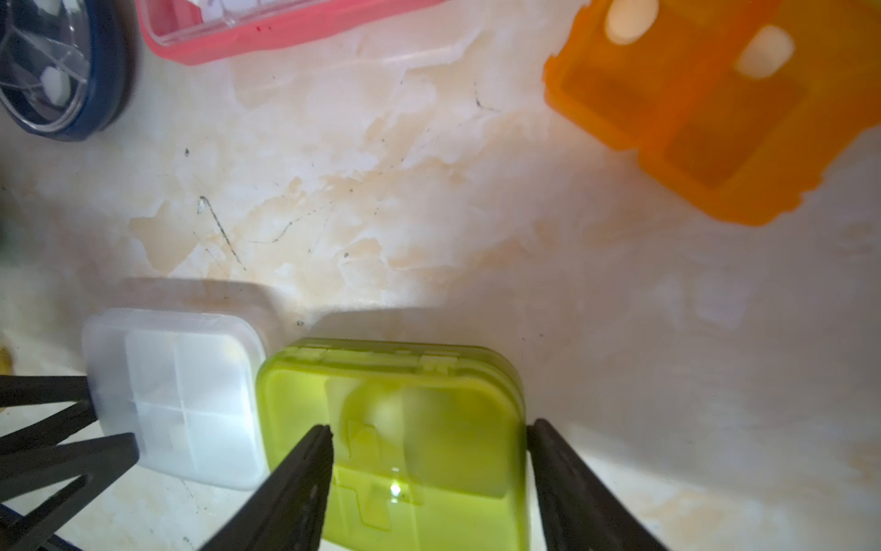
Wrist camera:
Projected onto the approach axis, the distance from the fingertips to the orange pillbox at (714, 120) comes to 0.020 metres.
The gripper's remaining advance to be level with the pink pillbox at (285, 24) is 0.059 metres.
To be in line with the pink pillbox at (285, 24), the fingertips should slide 0.048 metres to the left.
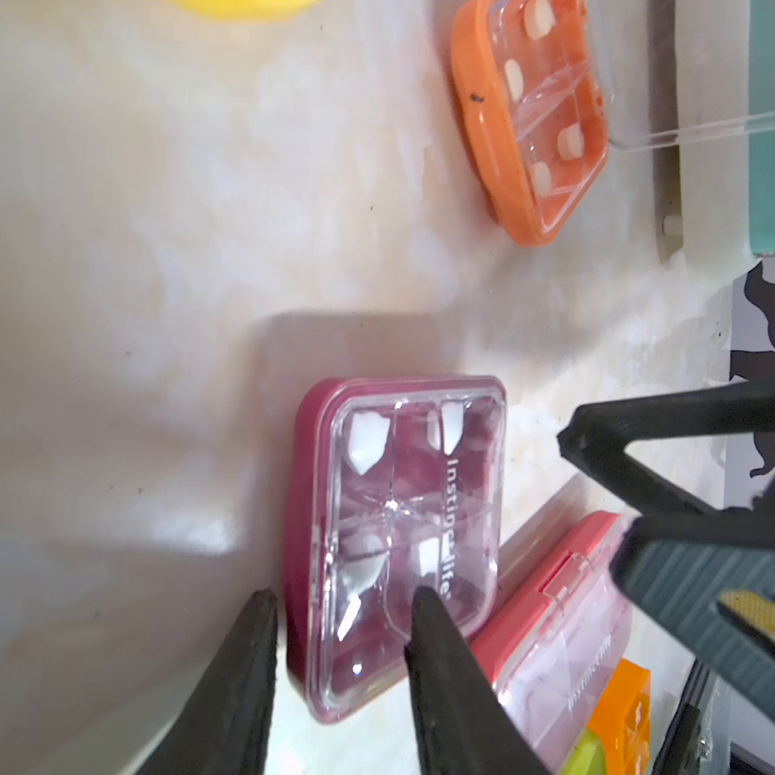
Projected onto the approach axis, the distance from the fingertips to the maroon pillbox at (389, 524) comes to 0.018 metres.
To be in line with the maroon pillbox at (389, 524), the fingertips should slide 0.014 metres to the right.
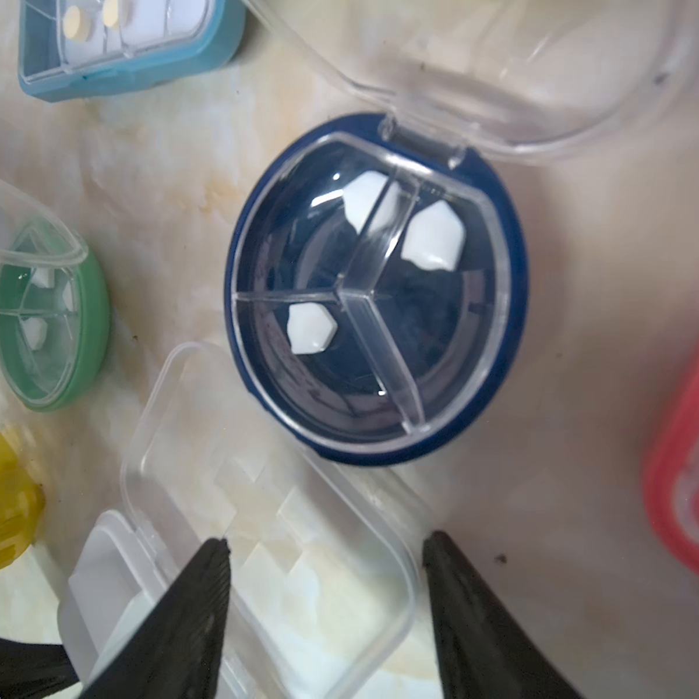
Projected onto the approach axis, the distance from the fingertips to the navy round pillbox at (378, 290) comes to 0.029 metres.
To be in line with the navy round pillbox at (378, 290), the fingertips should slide 0.011 metres to the right.
